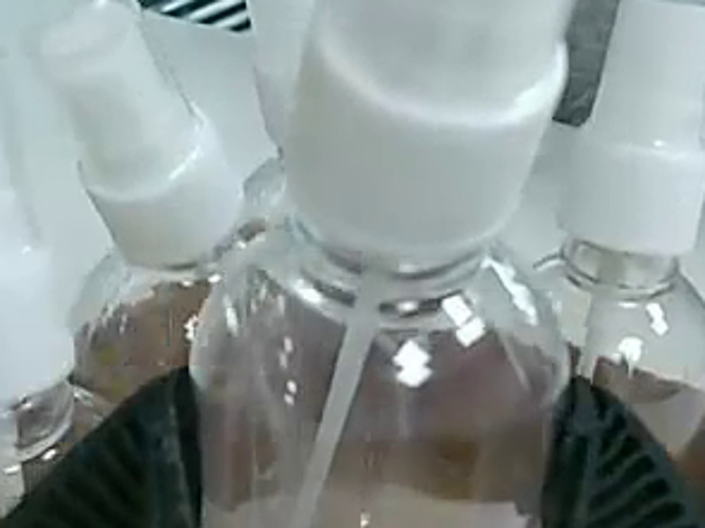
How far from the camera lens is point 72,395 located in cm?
14.4

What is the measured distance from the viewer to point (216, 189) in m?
0.171

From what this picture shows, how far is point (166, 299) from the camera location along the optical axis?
0.174m

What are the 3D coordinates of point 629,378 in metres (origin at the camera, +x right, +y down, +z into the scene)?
(0.045, 0.019, 0.174)

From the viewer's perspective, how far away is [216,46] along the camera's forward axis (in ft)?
1.770

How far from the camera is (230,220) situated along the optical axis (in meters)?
0.177

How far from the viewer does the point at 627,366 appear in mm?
173

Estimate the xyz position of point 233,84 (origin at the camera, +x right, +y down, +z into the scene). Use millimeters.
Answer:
(-55, -83, 500)

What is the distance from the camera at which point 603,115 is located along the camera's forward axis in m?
0.163

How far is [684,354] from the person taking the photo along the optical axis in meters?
0.175

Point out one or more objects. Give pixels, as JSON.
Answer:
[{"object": "spray-topped bottle", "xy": [374, 409]}]
